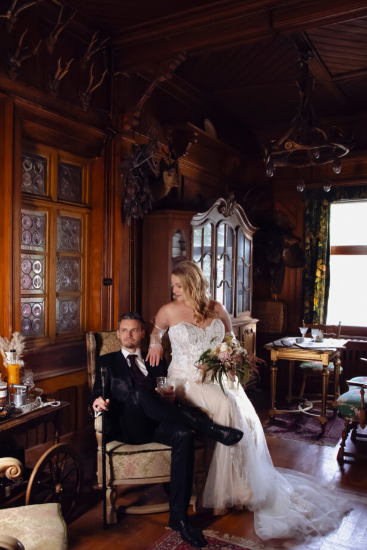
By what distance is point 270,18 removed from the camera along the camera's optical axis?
3452 mm

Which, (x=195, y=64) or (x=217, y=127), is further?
(x=217, y=127)

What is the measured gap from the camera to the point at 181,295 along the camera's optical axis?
363cm

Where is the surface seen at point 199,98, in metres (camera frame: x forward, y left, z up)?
(5.63, -0.19, 2.08)

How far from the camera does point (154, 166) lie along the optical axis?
4.42m

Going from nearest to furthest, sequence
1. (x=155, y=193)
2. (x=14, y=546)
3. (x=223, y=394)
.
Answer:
(x=14, y=546)
(x=223, y=394)
(x=155, y=193)

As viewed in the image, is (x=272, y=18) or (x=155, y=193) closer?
(x=272, y=18)

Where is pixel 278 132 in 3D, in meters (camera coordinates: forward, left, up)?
(6.87, -1.36, 2.04)

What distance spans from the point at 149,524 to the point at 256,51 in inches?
160

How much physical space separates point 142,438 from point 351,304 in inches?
173

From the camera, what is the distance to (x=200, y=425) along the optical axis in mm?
3046

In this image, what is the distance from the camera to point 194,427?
3055mm

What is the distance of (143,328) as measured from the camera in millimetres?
3408

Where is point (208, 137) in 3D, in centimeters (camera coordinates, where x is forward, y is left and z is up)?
(530, -28, 153)

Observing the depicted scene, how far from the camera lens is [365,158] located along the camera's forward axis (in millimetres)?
6208

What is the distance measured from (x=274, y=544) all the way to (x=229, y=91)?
182 inches

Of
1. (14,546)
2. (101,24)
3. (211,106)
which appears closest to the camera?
(14,546)

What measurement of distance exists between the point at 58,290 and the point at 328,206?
4166mm

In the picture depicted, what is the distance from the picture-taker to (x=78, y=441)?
399cm

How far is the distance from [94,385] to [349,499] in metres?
1.97

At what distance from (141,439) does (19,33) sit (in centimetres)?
288

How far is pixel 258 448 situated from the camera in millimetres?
3270

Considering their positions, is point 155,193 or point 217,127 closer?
point 155,193
